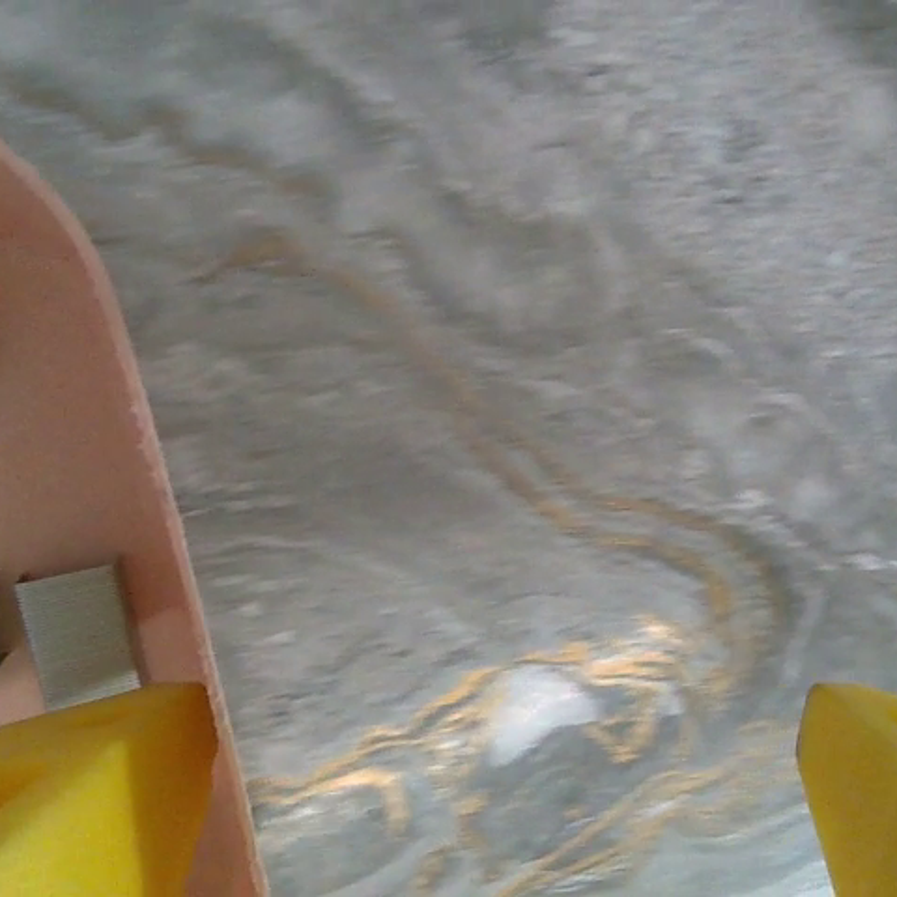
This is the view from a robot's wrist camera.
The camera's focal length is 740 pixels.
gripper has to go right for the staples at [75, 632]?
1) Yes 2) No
2
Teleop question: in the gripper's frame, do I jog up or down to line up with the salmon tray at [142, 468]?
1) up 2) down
1
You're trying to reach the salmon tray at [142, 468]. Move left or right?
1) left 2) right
1
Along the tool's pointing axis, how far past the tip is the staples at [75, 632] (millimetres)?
11 mm
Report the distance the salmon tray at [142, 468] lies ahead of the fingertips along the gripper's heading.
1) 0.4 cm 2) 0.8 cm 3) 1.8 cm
3
